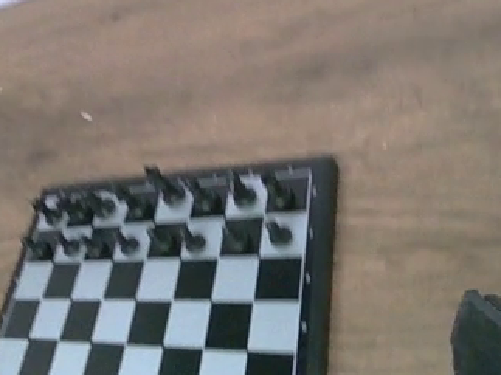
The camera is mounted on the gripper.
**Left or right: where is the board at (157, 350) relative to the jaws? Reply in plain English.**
To grasp the board at (157, 350), the jaws have to slide left.

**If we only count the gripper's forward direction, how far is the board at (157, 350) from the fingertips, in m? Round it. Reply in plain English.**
Along where the gripper points, the separation between its tips and the board at (157, 350) is 0.23 m.

